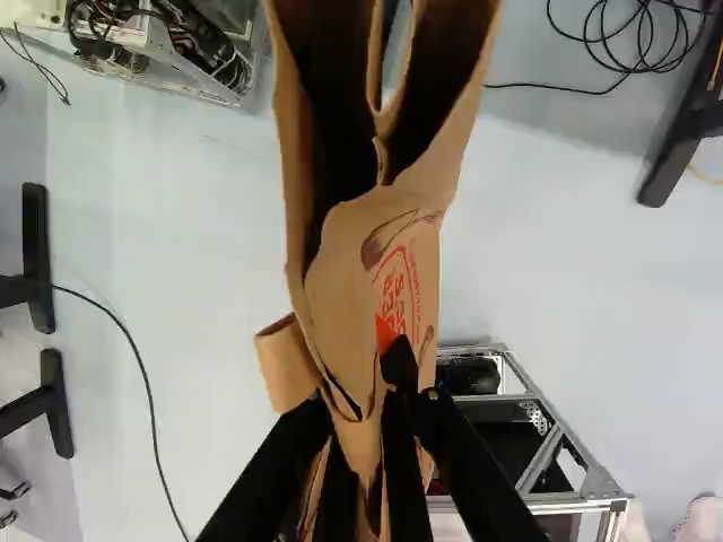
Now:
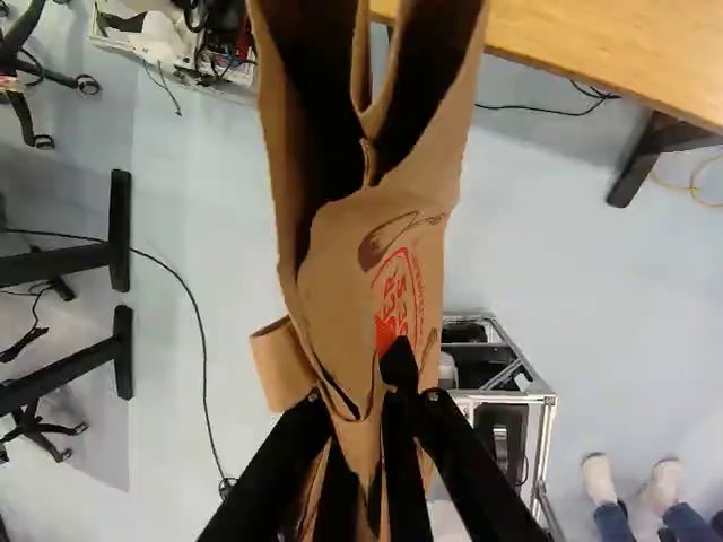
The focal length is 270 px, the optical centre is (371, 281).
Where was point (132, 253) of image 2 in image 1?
[54, 289]
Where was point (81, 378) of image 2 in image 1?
[14, 436]
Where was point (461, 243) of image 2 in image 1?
[460, 257]
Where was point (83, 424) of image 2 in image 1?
[23, 484]
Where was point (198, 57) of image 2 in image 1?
[72, 14]
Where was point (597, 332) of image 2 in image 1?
[627, 358]
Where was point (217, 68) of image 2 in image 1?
[98, 26]
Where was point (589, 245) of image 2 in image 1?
[616, 254]
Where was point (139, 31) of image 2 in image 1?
out of view
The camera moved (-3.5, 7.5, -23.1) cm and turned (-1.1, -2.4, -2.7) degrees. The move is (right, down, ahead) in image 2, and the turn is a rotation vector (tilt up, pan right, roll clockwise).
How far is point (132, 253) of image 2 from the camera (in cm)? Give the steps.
Same point in image 1: (54, 289)
Lens distortion: too large to triangulate
Estimated depth: about 130.4 cm
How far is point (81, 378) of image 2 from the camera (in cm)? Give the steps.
Same point in image 1: (14, 436)
Lens distortion: too large to triangulate
Estimated depth: about 156.5 cm
